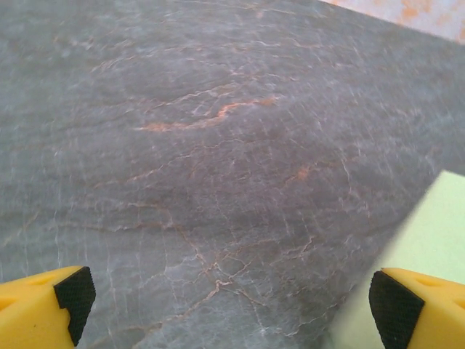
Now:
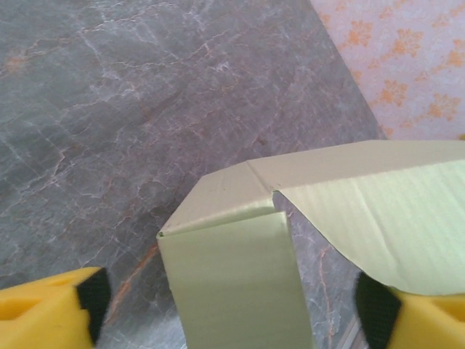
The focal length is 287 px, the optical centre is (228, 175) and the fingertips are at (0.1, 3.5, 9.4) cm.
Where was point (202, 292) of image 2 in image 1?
out of view
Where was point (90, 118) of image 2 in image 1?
[333, 220]
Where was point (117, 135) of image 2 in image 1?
[347, 239]
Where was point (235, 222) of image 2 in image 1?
out of view
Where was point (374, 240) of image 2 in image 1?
out of view
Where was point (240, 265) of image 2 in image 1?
out of view
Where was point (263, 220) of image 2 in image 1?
out of view
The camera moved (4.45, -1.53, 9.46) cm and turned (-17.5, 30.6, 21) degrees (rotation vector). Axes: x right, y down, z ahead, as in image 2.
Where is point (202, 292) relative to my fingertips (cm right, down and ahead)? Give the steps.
Match in image 1: out of view, so can't triangulate
Depth by eye ≈ 8.7 cm
Right of the camera = (x - centre x) · depth / focal length = (202 - 228) · 8.7 / 287 = -0.8 cm
Down from the camera = (y - centre y) · depth / focal length = (292 - 175) · 8.7 / 287 = 3.5 cm
From the fingertips = (right, down, depth) - fingertips = (-0.8, 3.5, 8.7) - (0.1, 3.5, 9.4) = (-0.9, 0.0, -0.7) cm
Is that point where the fingertips would close? yes
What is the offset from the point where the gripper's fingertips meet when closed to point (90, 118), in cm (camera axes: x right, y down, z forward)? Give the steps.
Match in image 1: (333, 220)
Lens distortion: small
Without the rotation = (333, 220) rotated by (17.5, -30.6, -21) degrees = (170, 120)
Parallax in x = 170 - 90 = 80 px
Pixels from centre = 170 - 228 = -58 px
Depth = (focal length · move right - pixels from centre · move ahead) / parallax = (287 · 4.45 - (-58) · 9.46) / 80 = (1277.15 - (-548.68)) / 80 = 1825.83 / 80 = 22.8 cm
Right of the camera ≈ -11.2 cm
Down from the camera ≈ -4.5 cm
From the fingertips = (right, down, depth) - fingertips = (-11.2, -4.5, 22.8) - (0.1, 3.5, 9.4) = (-11.3, -8.0, 13.4) cm
Is that point where the fingertips would close? no
